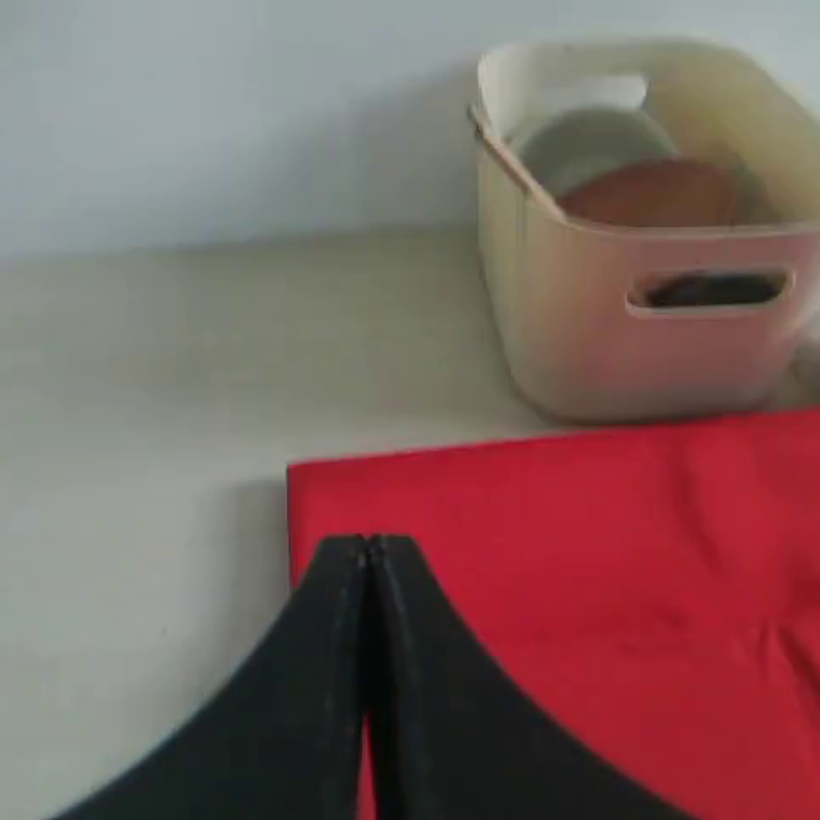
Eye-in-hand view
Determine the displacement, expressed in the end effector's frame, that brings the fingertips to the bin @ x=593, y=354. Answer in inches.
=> right by 4.7 in, then down by 2.9 in, then forward by 12.5 in
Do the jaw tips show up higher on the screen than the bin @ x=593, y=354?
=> no
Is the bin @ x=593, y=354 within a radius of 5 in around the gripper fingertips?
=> no
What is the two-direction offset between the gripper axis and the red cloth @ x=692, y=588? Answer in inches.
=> right by 6.0 in, then down by 6.4 in
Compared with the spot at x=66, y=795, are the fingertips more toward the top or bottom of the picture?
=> top
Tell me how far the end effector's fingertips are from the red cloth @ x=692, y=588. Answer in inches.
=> 12.7 in
